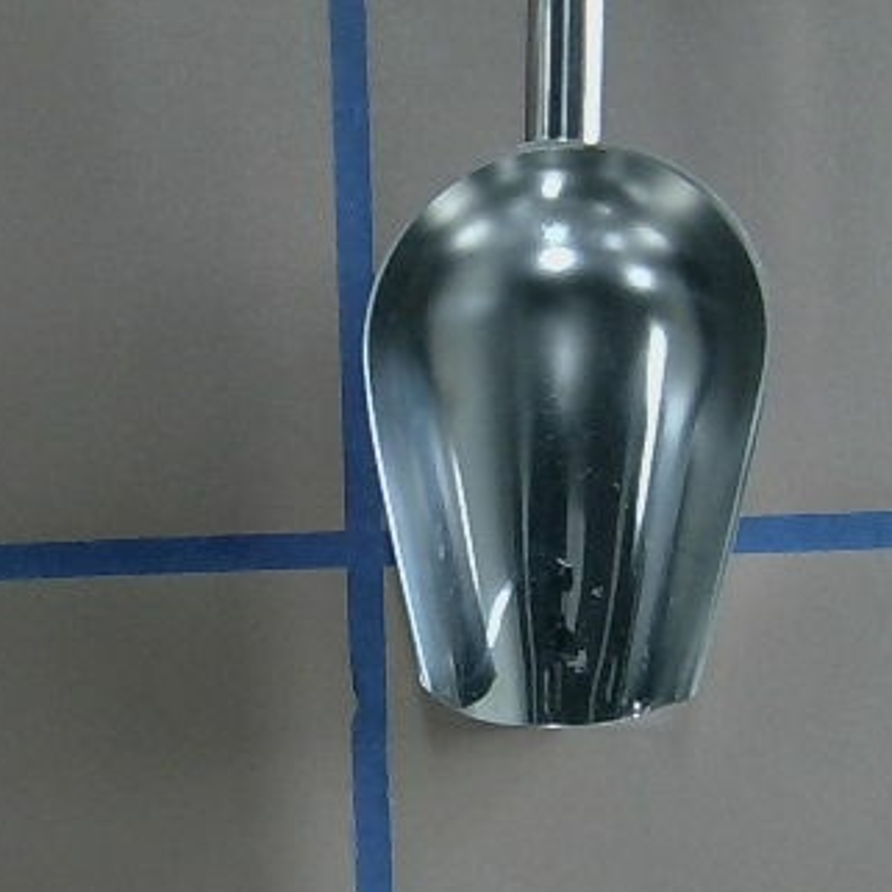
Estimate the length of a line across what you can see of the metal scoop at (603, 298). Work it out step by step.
Real span ~ 9.1 cm
Endpoints: (380, 279), (762, 313)
Span in the image = sqrt((762 - 380)**2 + (313 - 279)**2) = 384 px
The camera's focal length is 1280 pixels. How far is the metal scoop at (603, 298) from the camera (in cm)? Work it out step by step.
Distance from the camera = focal length * real span / span in the image = 1280 * 9.1 / 384 = 30.3 cm
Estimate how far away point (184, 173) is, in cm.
35.7
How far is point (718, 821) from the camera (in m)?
0.344
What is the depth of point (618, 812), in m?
0.345
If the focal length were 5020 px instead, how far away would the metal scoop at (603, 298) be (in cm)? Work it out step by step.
Distance from the camera = focal length * real span / span in the image = 5020 * 9.1 / 384 = 119.0 cm
